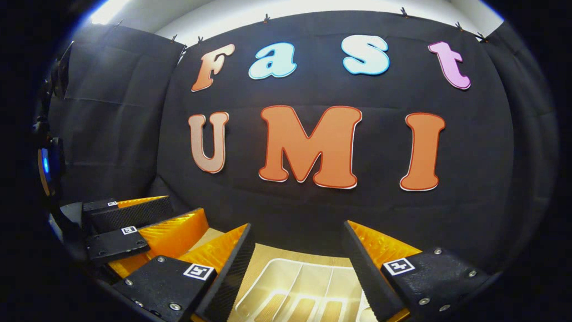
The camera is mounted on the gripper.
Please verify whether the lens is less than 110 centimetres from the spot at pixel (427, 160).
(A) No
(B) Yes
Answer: B
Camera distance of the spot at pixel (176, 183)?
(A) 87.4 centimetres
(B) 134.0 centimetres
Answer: A
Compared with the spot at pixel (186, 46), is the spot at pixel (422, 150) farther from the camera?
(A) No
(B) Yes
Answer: A
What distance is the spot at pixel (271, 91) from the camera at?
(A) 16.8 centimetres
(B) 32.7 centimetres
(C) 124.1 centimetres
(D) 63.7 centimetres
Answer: D
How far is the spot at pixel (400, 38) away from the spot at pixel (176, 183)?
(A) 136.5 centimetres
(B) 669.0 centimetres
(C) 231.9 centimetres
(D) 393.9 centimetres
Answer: A
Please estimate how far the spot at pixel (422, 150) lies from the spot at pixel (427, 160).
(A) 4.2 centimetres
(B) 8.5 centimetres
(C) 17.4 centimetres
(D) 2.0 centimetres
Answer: A
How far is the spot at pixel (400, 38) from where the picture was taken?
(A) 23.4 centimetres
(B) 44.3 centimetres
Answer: B
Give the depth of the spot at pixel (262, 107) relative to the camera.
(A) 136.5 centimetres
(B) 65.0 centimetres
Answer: B
